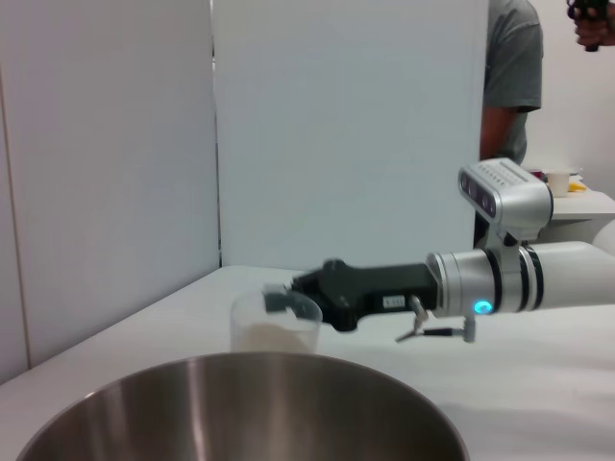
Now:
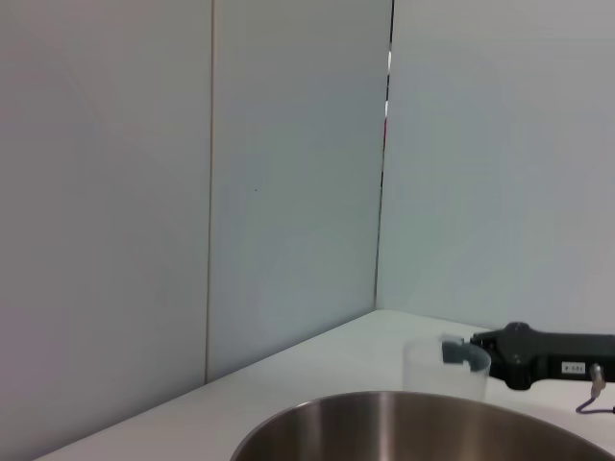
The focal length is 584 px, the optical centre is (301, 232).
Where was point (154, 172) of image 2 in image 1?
out of view
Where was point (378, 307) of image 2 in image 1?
[223, 264]
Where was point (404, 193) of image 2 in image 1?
[236, 147]
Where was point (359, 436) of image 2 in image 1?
[167, 408]
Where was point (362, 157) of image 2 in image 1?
[187, 112]
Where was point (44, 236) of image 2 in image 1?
out of view
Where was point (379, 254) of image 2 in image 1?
[217, 211]
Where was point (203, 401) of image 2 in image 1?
[20, 391]
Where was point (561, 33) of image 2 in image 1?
out of view
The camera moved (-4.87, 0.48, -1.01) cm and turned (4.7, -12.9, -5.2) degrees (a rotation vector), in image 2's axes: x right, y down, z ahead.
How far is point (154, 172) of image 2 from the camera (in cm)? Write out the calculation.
Match in image 1: out of view, so can't triangulate
Estimated depth ≈ 55.0 cm
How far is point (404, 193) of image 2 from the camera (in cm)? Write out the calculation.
Match in image 1: (236, 147)
Lens distortion: small
With the camera's turn undone = (236, 147) rotated by (-4.7, 12.9, 5.2) degrees = (374, 196)
Disparity in x = 374 - 404 = -30 px
Pixels from centre = 374 - 301 = 73 px
Depth = (focal length · move right - pixels from centre · move ahead) / disparity = (584 · (-4.87) - 73 · (-1.01)) / (-30) = (-2844.08 - (-73.73)) / (-30) = -2770.35 / (-30) = 92.3 cm
